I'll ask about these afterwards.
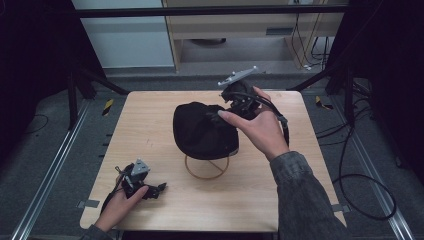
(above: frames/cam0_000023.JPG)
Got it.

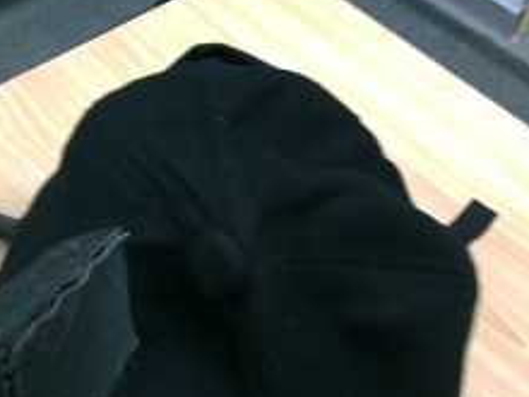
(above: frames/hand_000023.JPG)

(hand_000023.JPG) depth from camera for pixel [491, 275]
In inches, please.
The distance from the camera to pixel [491, 275] is 15.6 inches.

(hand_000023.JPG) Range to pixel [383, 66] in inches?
Looking through the camera, pixel [383, 66] is about 20.8 inches away.

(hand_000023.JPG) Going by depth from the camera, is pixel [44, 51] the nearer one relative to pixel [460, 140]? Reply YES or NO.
NO

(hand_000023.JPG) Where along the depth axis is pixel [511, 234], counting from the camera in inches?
Pixel [511, 234] sits 16.4 inches from the camera.

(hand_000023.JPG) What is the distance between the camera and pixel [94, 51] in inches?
From the lens, pixel [94, 51] is about 21.4 inches away.

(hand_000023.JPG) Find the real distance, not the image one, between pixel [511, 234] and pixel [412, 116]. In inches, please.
Taking depth into account, pixel [511, 234] and pixel [412, 116] are 5.7 inches apart.

